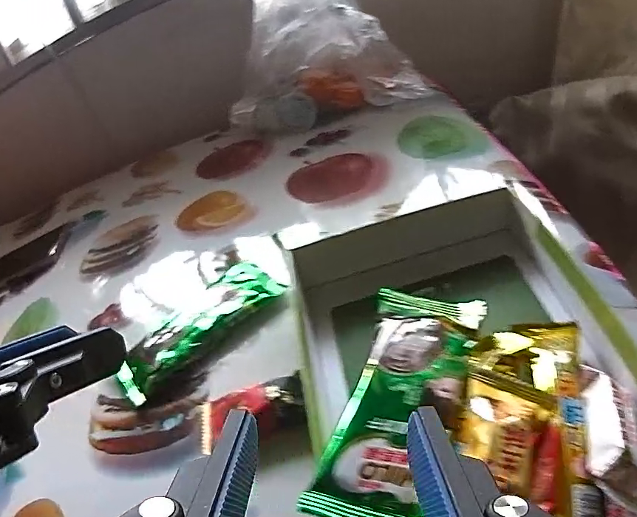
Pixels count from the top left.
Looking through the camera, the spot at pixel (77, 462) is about 0.241m away.
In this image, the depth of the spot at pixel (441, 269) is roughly 0.278m.
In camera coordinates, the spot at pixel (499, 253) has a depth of 0.273m.
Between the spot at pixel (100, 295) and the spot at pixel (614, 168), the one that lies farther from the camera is the spot at pixel (614, 168).
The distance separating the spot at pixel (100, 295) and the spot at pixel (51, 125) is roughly 0.386m.
